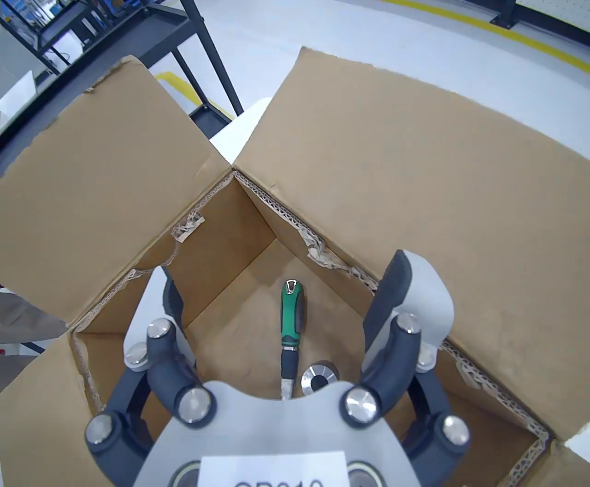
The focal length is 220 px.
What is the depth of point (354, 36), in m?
1.383
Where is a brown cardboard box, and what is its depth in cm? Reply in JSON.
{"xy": [412, 166], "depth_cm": 13.1}
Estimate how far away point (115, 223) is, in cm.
19.5
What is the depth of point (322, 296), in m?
0.298
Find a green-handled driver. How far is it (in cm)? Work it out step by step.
Position in the image: (292, 294)
Opposite edges: (292, 279), (292, 389)
Apparent span = 389 - 279 = 110 px
Physical span ≈ 13.0 cm
Depth = focal length * physical span / apparent span = 220 * 13.0 / 110 = 26.0 cm
